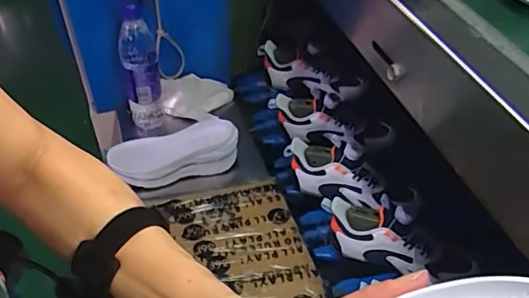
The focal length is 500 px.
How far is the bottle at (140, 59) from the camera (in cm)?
90.2
